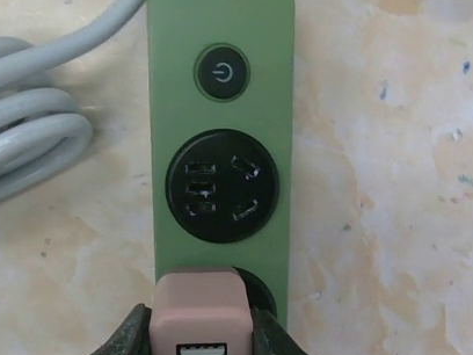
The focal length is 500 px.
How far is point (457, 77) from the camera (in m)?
0.193
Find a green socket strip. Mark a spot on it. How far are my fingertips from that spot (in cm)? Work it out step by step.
Where the fingertips would meet: at (208, 321), depth ~ 14.9 cm
Green socket strip: at (219, 11), depth ~ 15.0 cm
Forward = object depth - fingertip depth = 15.0 - 14.9 = 0.1 cm
Right of the fingertips ~ 0.3 cm
Down from the fingertips ~ -9.3 cm
Straight-line distance = sqrt(forward**2 + right**2 + down**2) = sqrt(0.1**2 + 0.3**2 + (-9.3)**2) = 9.3 cm
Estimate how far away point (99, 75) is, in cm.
17.9
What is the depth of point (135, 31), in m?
0.178
